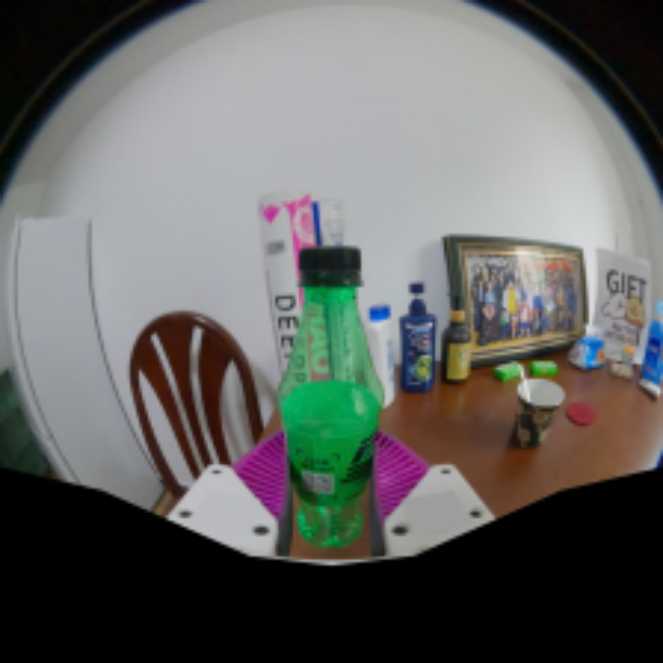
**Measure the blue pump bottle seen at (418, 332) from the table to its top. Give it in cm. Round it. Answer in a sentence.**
I'd say 18 cm.

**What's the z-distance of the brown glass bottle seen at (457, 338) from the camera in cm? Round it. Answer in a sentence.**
The brown glass bottle seen at (457, 338) sits about 54 cm away.

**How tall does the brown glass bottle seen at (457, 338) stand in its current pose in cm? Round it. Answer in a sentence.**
I'd say 17 cm.

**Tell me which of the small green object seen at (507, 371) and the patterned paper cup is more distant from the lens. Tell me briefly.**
The small green object, by depth.

